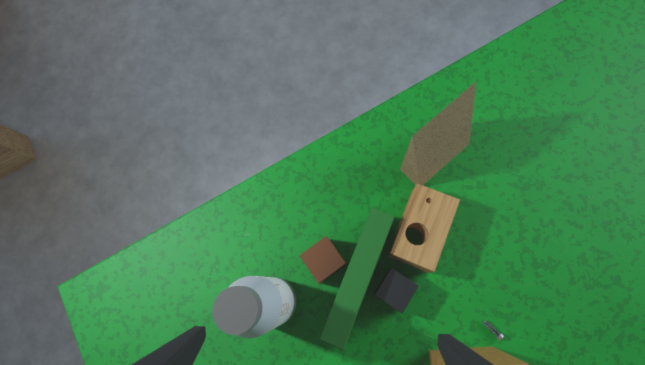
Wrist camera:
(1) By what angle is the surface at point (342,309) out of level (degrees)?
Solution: 0
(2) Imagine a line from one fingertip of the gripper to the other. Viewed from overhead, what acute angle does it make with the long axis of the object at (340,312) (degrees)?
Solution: 69
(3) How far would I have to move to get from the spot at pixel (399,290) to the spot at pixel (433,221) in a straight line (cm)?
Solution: 7
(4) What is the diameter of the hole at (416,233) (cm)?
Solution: 2
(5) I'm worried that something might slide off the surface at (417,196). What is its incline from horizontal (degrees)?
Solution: 1
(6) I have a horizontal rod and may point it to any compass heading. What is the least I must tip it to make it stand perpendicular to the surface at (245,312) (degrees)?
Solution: 90
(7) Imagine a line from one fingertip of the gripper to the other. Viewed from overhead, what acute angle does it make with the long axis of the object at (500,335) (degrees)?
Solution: 45
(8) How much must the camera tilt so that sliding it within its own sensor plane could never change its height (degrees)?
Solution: 15
